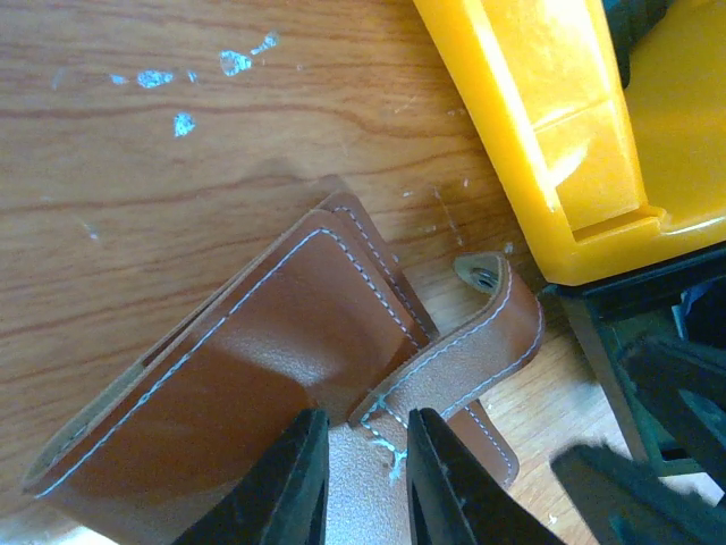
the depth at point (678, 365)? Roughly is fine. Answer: 11 centimetres
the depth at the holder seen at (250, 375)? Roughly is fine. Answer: 9 centimetres
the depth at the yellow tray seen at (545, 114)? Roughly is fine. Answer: 9 centimetres
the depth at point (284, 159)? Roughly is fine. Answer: 10 centimetres
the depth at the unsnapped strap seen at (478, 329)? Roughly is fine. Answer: 10 centimetres
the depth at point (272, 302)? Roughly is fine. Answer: 9 centimetres
